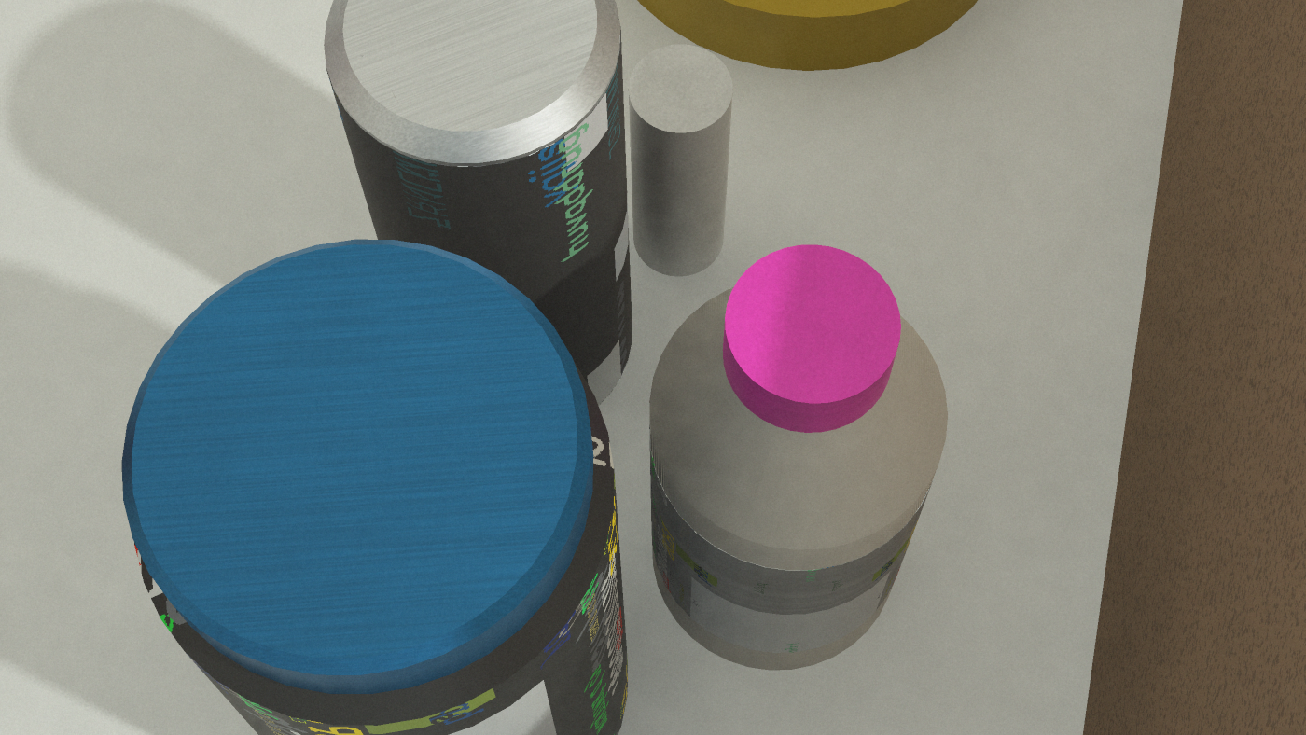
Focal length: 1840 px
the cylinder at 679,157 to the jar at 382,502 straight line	15.1 centimeters
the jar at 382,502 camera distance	27.4 centimeters
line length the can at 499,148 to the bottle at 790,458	7.4 centimeters
